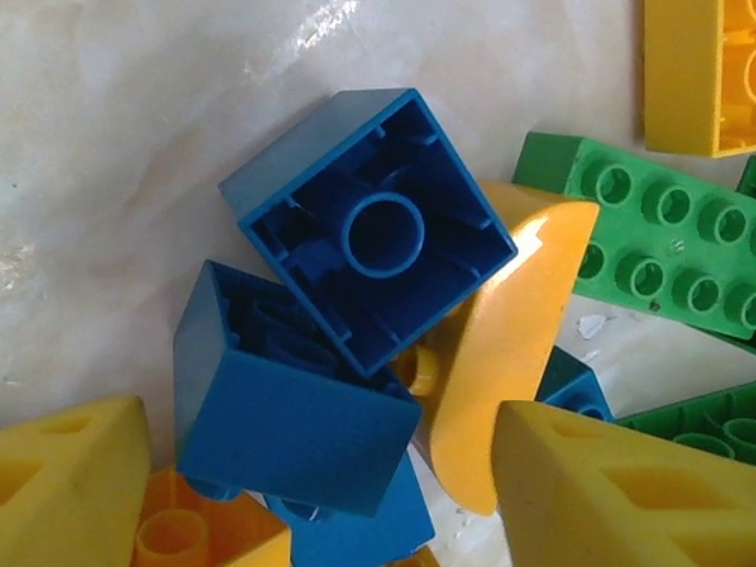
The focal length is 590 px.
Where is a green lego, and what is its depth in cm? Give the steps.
Position in the image: (692, 251)
Opposite edges: (622, 304), (671, 170)
Span in pixels = sqrt((671 - 622)^2 + (304 - 170)^2) = 143 px
True span ≈ 3.0 cm
Distance = focal length * true span / span in pixels = 590 * 3.0 / 143 = 12.4 cm
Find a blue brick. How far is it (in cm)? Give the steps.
Position in the image: (337, 241)
Opposite edges: (287, 286), (456, 153)
Span in pixels = sqrt((456 - 287)^2 + (286 - 153)^2) = 215 px
True span ≈ 3.1 cm
Distance = focal length * true span / span in pixels = 590 * 3.1 / 215 = 8.5 cm
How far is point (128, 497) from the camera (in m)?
0.086
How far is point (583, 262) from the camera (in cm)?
12.4
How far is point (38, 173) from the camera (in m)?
0.113
